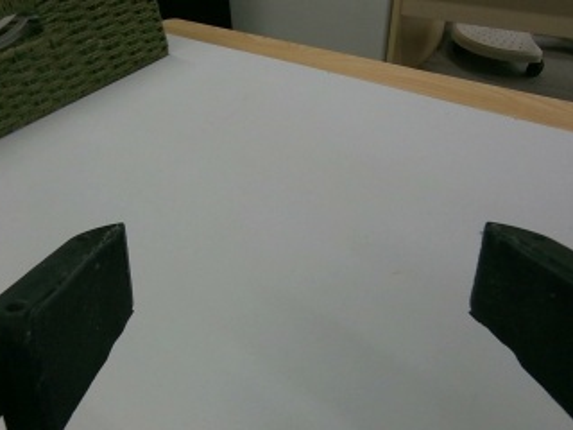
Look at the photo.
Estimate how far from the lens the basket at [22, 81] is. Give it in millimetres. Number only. 385
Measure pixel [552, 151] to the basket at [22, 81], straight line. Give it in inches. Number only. 19.7
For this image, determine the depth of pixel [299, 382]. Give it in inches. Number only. 7.9
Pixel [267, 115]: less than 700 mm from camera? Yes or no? Yes.
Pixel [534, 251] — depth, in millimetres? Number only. 84
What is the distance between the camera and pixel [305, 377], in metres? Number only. 0.202
